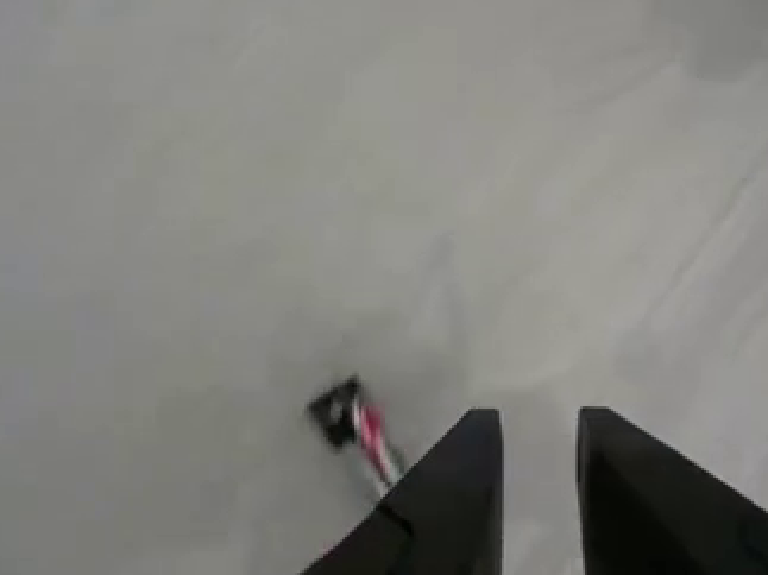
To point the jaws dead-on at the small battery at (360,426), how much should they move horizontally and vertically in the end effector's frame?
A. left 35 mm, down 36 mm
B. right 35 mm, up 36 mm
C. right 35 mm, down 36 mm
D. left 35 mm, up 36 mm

A

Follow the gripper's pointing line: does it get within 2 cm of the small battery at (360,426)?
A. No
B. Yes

A

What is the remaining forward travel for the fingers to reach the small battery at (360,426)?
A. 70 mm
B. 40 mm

A

